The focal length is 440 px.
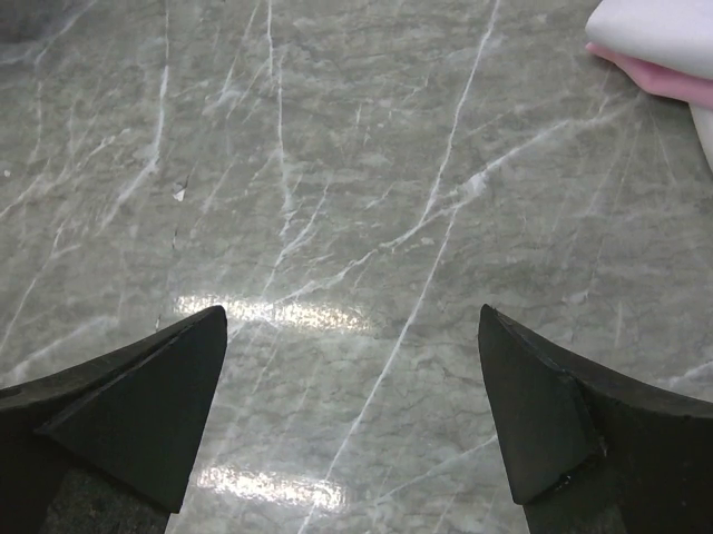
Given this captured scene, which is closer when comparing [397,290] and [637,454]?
[637,454]

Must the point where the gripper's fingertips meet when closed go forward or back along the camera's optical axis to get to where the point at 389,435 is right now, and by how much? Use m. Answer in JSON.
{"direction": "forward", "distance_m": 0.135}

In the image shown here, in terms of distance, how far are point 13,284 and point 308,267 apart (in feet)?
0.835

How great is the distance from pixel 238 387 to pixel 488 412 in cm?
17.1

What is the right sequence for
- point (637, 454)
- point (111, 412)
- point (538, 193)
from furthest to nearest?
point (538, 193), point (111, 412), point (637, 454)

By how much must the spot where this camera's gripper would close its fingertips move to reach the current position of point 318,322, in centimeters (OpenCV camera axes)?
(-2.8, 2.2, 16.1)

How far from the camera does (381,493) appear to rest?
27.7cm

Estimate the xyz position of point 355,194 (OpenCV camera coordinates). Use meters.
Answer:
(-0.007, -0.053, 0.327)

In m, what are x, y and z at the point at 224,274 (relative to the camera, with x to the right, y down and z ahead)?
(-0.106, 0.007, 0.330)

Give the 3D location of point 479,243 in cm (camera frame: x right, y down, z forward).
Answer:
(7.9, -1.5, 30.3)

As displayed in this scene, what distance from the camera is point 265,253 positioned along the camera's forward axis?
32.9 cm

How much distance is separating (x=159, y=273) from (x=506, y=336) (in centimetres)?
29.7

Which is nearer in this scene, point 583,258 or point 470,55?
point 583,258

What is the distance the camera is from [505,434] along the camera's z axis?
0.394 ft

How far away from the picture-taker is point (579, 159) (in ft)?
0.999

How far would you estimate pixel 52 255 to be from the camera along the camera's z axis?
1.183 ft

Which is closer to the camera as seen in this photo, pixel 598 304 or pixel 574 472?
pixel 574 472

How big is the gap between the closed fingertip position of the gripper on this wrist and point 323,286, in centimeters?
16.8

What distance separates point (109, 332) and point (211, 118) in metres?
0.190

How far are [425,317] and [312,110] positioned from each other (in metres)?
0.187

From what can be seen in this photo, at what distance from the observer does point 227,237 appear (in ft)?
1.105

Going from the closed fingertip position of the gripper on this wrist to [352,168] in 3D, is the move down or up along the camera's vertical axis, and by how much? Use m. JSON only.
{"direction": "up", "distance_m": 0.092}

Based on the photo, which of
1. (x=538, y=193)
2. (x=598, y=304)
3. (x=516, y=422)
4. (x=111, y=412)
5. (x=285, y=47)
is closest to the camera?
(x=111, y=412)

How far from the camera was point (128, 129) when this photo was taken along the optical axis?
377 mm

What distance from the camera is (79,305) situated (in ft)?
1.134

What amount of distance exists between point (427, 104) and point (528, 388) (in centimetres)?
27.8

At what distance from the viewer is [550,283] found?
0.949 ft
